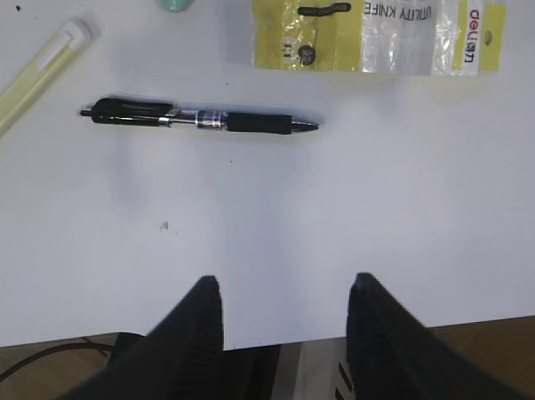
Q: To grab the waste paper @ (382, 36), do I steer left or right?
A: right
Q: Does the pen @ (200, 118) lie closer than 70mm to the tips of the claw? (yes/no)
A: no
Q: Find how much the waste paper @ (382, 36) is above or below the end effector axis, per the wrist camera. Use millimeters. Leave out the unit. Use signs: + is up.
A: +54
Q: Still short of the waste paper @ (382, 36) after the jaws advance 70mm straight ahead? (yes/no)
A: yes
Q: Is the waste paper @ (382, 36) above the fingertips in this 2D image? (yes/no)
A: yes
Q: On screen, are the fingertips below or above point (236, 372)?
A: above
